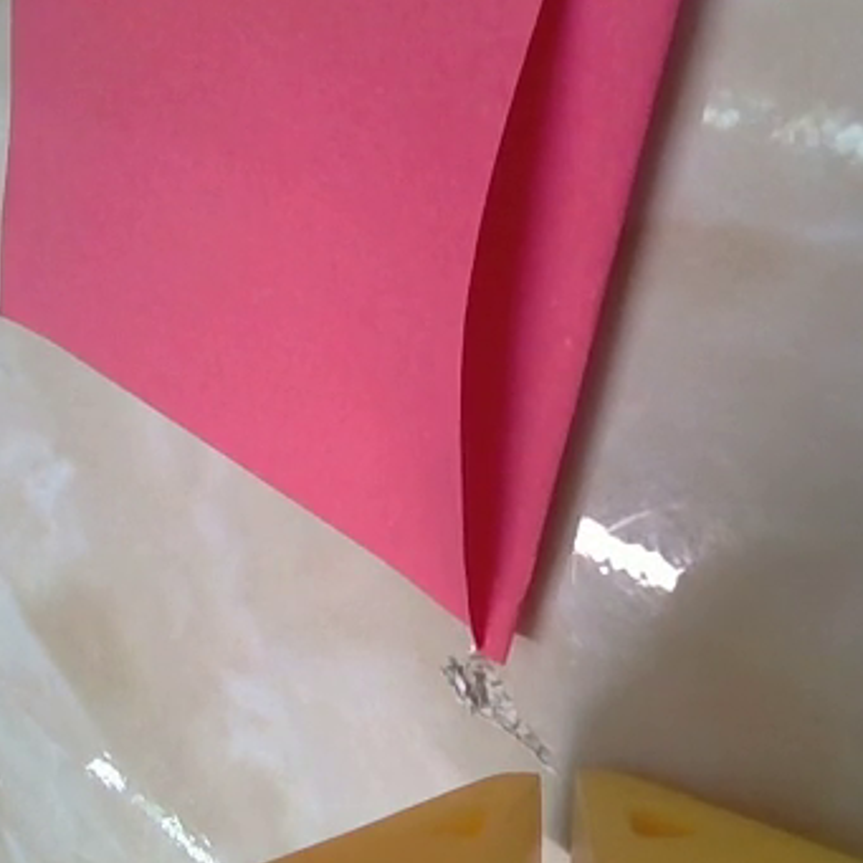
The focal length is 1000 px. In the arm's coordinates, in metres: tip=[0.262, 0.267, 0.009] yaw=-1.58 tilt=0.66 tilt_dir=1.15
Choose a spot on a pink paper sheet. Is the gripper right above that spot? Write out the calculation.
Pink paper sheet: pixel (335, 72)
Where the gripper would land: (570, 815)
Error right in the picture: about -0.023 m
Error up in the picture: about 0.068 m
Picture right, in the arm's axes = (cos(yaw), sin(yaw)) = (cos(-1.58), sin(-1.58)) = (-0.009, -1.000)
Picture up, in the arm's axes = (-sin(yaw), cos(yaw)) = (1.000, -0.009)
Move = error right * picture right + error up * picture up = -0.023 * (-0.009, -1.000) + 0.068 * (1.000, -0.009) = (0.068, 0.022) m
Target = tip + move = (0.262, 0.267) + (0.068, 0.022) = (0.330, 0.289) m
Distance to move = sqrt(0.068^2 + 0.022^2) = 0.071 m
Lined up (within 0.02 m)? 0.071 >= 0.02, so no
